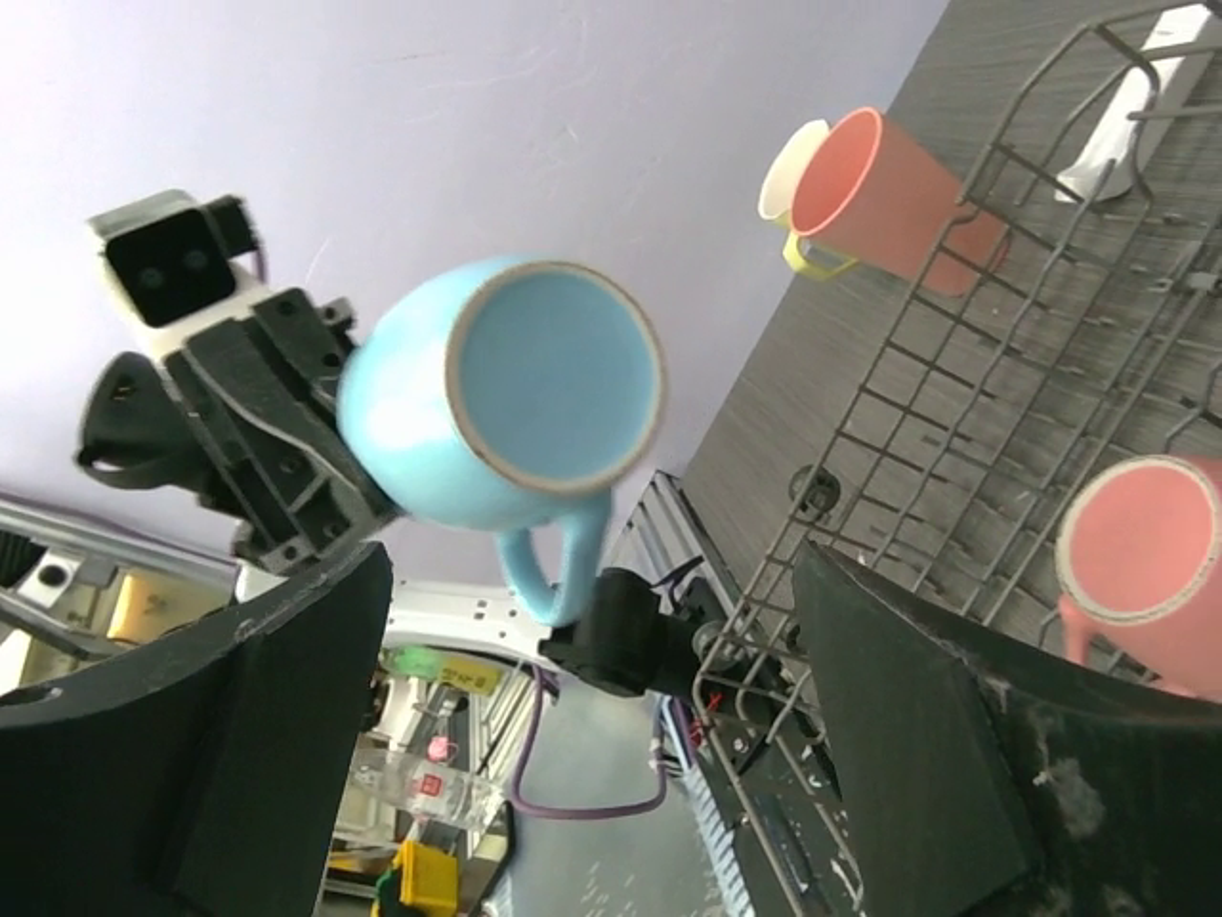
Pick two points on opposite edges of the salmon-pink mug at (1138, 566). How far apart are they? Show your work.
Physical size ≈ 6.5 cm
Opposite edges: (1138, 457), (1138, 660)
Apparent size = 660 - 457 = 203 px
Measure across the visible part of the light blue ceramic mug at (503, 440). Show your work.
Physical size ≈ 8.0 cm
Opposite edges: (435, 523), (624, 293)
Apparent size = sqrt((624 - 435)^2 + (523 - 293)^2) = 298 px
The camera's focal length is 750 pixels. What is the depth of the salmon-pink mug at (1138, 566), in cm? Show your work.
Depth = focal length * physical size / apparent size = 750 * 6.5 / 203 = 24.0 cm
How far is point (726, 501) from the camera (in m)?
0.724
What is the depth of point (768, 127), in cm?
75.2
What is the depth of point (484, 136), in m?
0.716
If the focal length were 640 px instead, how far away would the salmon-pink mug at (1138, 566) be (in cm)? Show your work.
Depth = focal length * physical size / apparent size = 640 * 6.5 / 203 = 20.5 cm
